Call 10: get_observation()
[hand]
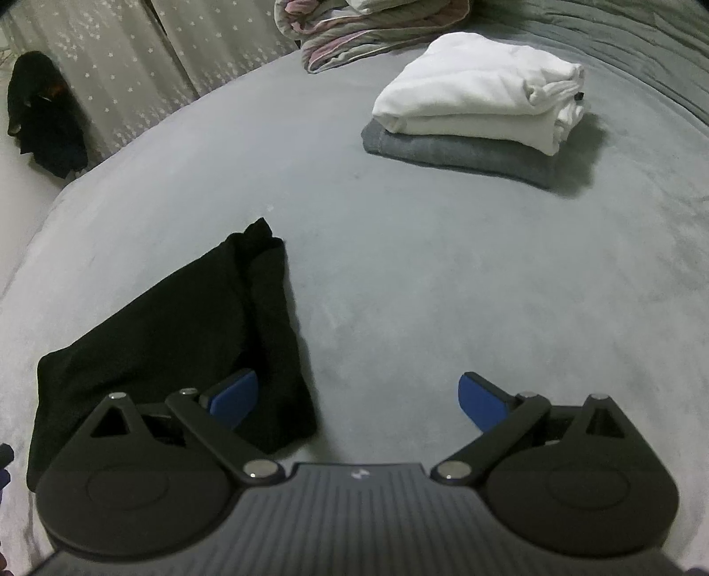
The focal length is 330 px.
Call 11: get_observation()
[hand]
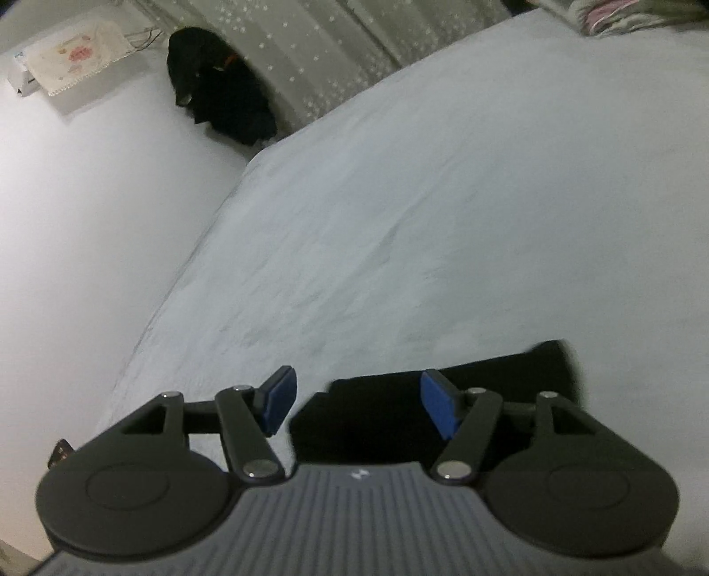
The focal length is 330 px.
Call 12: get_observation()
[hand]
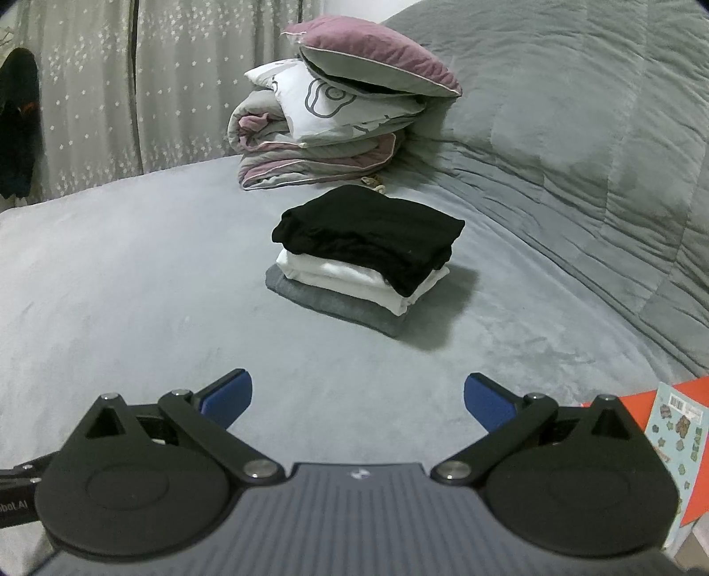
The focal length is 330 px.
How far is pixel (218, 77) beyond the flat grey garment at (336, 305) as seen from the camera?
149.4 centimetres.
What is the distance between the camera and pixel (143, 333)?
34.2 centimetres.
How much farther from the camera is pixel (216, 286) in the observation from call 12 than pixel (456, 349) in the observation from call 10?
25.8 centimetres.
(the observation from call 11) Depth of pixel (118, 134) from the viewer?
145.5 centimetres.
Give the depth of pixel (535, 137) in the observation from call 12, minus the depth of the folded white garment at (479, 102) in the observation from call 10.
27.9 centimetres.
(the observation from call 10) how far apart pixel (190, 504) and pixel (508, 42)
77.9 centimetres.
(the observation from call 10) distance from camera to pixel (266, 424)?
16.9 centimetres.
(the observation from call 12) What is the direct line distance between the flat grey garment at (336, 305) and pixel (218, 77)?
241.1 centimetres.
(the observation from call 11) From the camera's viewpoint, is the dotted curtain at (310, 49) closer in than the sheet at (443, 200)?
No.
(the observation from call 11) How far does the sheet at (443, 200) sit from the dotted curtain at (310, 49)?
237.8 centimetres.
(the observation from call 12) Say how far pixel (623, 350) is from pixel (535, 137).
38.9 centimetres.
